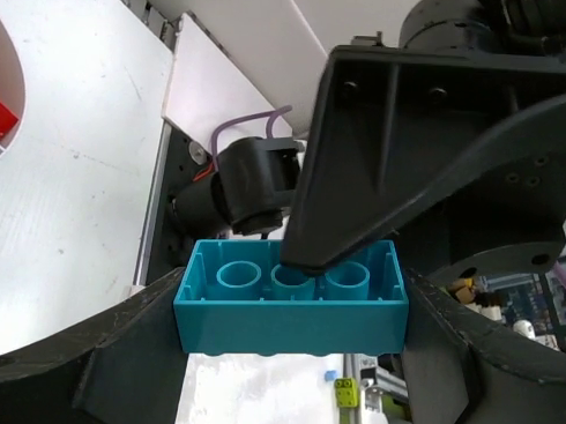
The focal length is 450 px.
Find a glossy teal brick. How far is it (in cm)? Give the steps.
Pixel: (239, 304)
Edges: (176, 297), (406, 297)
Apparent size = 406 - 176 = 230 px
Actual size ≈ 6.4 cm
Depth = focal length · actual size / apparent size = 450 · 6.4 / 230 = 12.5 cm
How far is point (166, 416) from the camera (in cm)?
11.7
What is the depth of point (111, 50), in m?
0.47
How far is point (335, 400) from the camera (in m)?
0.72
